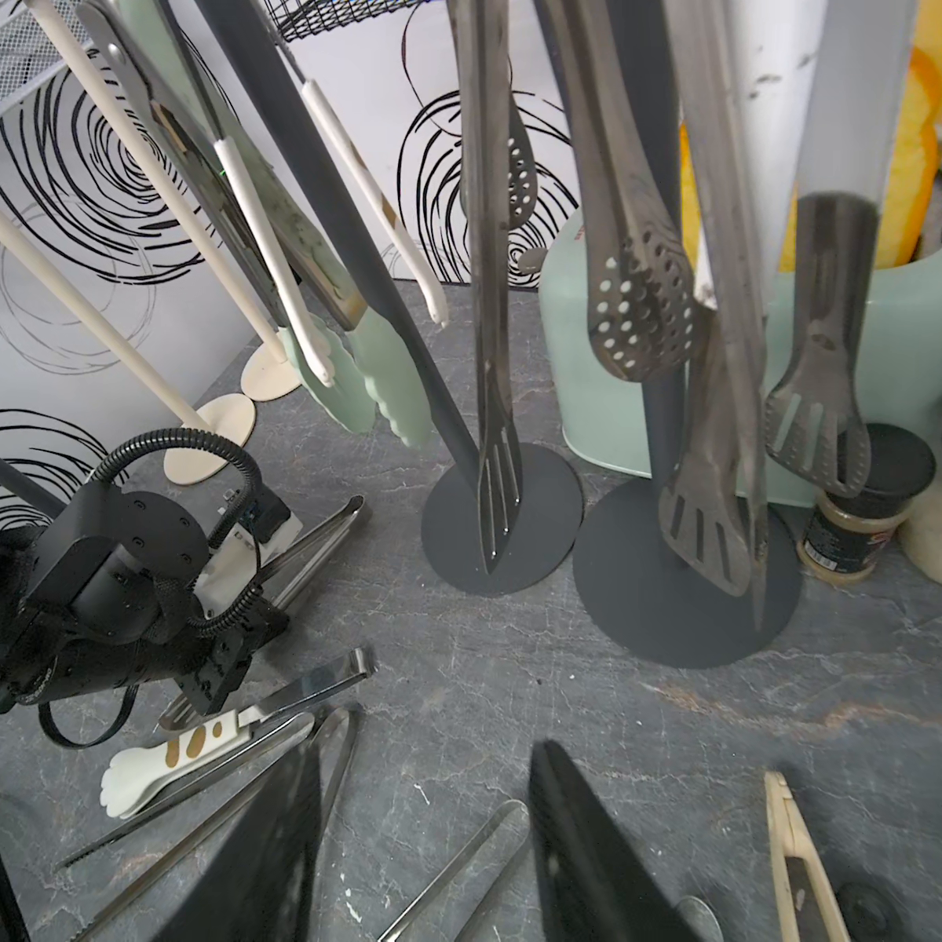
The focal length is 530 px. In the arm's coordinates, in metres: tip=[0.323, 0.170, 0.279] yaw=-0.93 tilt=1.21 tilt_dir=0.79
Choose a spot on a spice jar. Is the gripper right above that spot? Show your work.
Spice jar: at (853, 524)
Spot straight below the gripper: (609, 901)
Offset right in the image ≈ 0.164 m
Offset up in the image ≈ 0.137 m
Image right, in the arm's axes = (cos(yaw), sin(yaw)) = (cos(-0.93), sin(-0.93)) = (0.598, -0.802)
Image up, in the arm's axes = (-sin(yaw), cos(yaw)) = (0.802, 0.598)
Move = offset right × image right + offset up × image up = 0.164 × (0.598, -0.802) + 0.137 × (0.802, 0.598) = (0.208, -0.050) m
New position = tip + move = (0.323, 0.170) + (0.208, -0.050) = (0.531, 0.120) m
Length of the move = √(0.208² + (-0.050)²) = 0.214 m
Lined up (within 0.02 m)? 0.214 ≥ 0.02, so no
